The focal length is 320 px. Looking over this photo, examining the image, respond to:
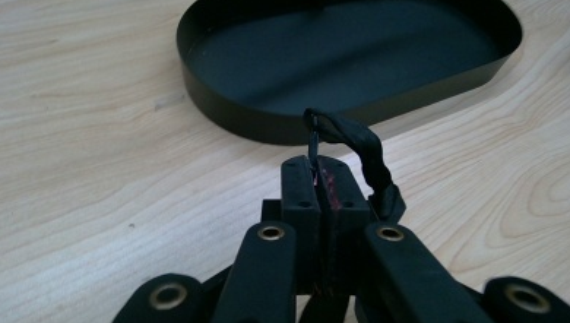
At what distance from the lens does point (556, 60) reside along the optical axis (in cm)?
30.5

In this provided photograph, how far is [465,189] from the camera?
0.677 feet

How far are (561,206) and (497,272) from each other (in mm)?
76

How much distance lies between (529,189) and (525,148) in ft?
0.12

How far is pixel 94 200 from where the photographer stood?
0.17 meters

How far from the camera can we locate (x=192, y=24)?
0.790ft

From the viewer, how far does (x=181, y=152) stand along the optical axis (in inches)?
7.79

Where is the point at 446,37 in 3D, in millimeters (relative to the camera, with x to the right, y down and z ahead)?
(154, -119, 304)

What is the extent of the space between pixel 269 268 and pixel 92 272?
13.4 centimetres

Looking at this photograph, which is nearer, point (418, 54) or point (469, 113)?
point (469, 113)

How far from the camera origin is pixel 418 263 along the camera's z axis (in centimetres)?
6.2

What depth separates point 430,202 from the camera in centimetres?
19.8

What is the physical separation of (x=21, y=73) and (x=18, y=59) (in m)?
0.02

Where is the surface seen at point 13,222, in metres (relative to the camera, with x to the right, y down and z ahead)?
(-0.141, 0.032, 0.161)

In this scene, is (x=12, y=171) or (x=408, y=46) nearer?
(x=12, y=171)

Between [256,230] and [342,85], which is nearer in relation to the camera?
[256,230]

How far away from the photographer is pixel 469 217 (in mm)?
195

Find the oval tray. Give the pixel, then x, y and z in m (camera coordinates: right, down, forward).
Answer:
[263,122], at (-0.013, -0.024, 0.191)

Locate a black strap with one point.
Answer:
(350,139)
